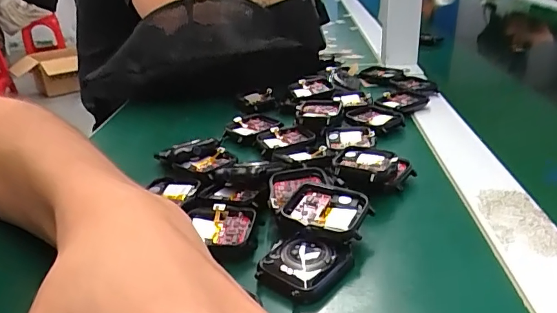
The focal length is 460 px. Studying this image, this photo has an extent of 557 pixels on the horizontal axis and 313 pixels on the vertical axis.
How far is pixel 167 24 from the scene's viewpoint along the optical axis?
1.716 ft

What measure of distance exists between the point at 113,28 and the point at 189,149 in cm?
72.5

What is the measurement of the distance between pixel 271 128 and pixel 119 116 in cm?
25.9

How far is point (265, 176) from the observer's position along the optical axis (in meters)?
0.283

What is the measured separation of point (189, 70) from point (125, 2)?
517 mm

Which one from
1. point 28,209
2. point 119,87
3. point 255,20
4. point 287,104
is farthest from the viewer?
point 255,20

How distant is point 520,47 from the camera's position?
2002 millimetres

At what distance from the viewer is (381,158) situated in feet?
0.997

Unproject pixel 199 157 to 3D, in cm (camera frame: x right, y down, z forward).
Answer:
(-5.9, 0.1, 34.4)

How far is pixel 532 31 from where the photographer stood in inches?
74.31

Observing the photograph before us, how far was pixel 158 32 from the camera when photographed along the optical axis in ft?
1.765

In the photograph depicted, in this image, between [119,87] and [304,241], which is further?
[119,87]

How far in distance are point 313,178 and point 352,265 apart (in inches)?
2.48

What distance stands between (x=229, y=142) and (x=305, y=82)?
0.115 m

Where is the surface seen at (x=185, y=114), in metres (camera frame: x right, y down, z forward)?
(-0.103, -0.046, 0.503)

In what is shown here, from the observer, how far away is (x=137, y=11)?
0.861m

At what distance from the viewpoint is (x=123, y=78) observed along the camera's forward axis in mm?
487

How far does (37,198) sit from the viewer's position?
21.6 centimetres

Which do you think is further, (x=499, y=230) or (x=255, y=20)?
(x=255, y=20)

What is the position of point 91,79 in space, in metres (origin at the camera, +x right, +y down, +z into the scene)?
(-0.205, -0.085, 0.500)

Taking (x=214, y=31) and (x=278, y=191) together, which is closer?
(x=278, y=191)

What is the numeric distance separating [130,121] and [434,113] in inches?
13.72

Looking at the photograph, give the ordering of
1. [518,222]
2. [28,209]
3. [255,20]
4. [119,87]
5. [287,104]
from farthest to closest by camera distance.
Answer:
[255,20] → [119,87] → [287,104] → [518,222] → [28,209]
